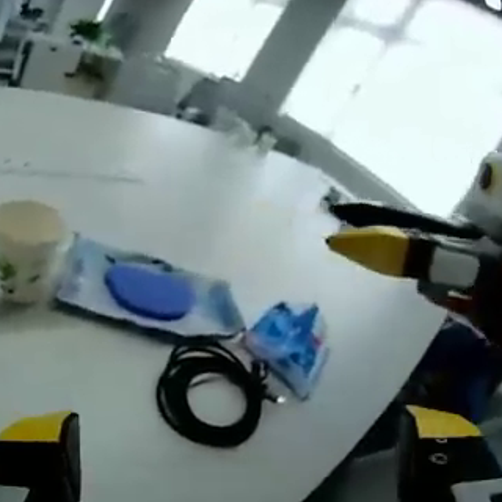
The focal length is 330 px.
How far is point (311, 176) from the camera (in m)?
1.611
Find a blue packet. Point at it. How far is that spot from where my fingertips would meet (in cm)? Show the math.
Where the fingertips would meet: at (221, 403), depth ~ 12.4 cm
Blue packet: at (284, 338), depth ~ 42.5 cm
Forward = object depth - fingertip depth = 42.5 - 12.4 = 30.1 cm
Right of the fingertips ~ 7.6 cm
Down from the fingertips ~ 3.1 cm
Distance = sqrt(forward**2 + right**2 + down**2) = sqrt(30.1**2 + 7.6**2 + 3.1**2) = 31.2 cm
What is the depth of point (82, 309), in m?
0.315
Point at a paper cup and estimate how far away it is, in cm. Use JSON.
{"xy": [27, 231], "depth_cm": 25.2}
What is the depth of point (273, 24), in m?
2.630
